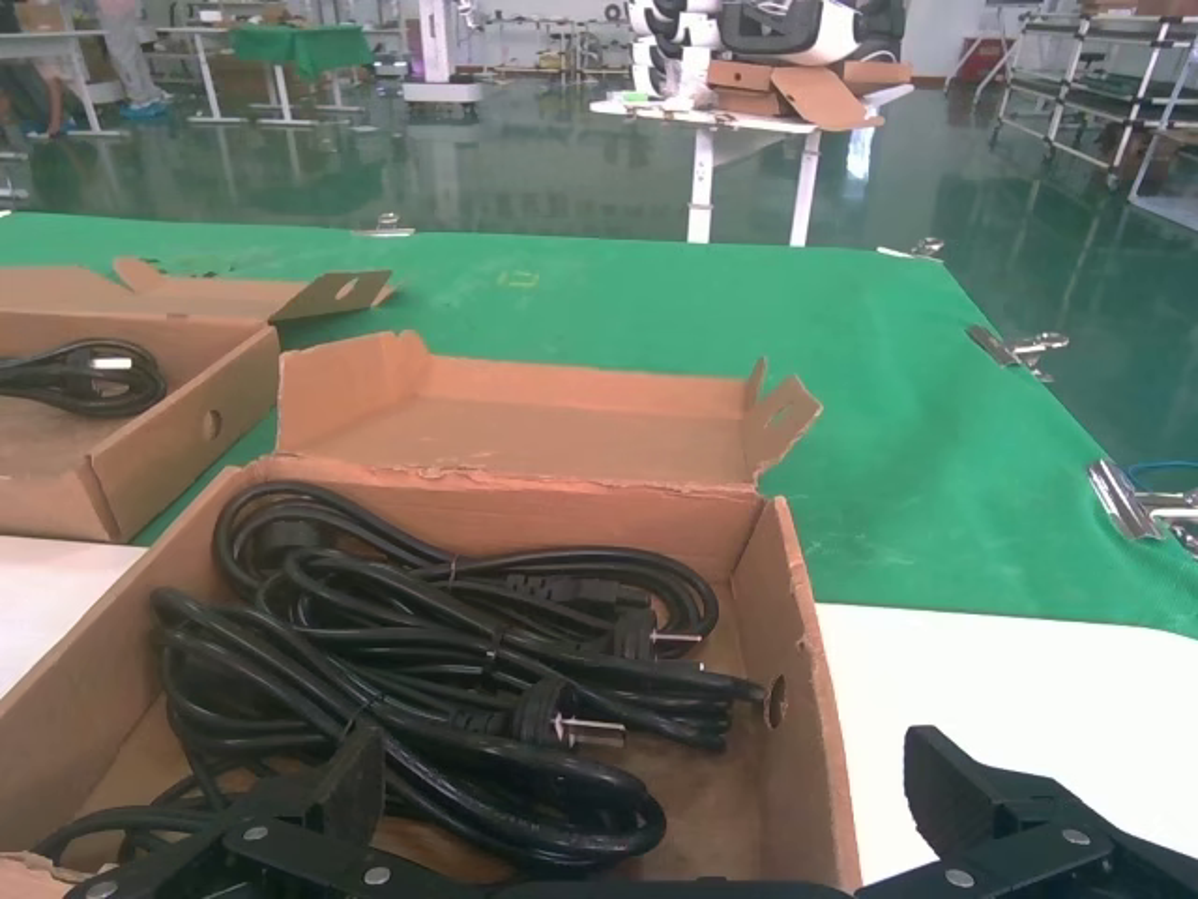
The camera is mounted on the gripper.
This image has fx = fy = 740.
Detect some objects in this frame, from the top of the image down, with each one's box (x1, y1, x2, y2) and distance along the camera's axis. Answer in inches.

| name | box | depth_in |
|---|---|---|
| metal rack | [990, 13, 1198, 189] | 177.7 |
| green tablecloth | [230, 24, 373, 81] | 171.0 |
| brown cardboard box | [708, 60, 884, 131] | 60.7 |
| white table | [590, 84, 913, 247] | 63.2 |
| silver metal clip | [354, 212, 416, 238] | 33.6 |
| green tablecloth | [0, 214, 1198, 637] | 17.0 |
| silver metal clip | [908, 236, 945, 258] | 31.6 |
| brown cardboard box | [0, 258, 389, 541] | 13.5 |
| silver metal clip | [966, 326, 1069, 382] | 22.7 |
| brown cardboard box | [0, 332, 859, 890] | 15.7 |
| black power cable | [0, 339, 167, 418] | 18.1 |
| silver metal clip | [1088, 461, 1198, 539] | 15.5 |
| black power cable | [39, 481, 762, 873] | 10.5 |
| white table | [0, 538, 1198, 884] | 11.4 |

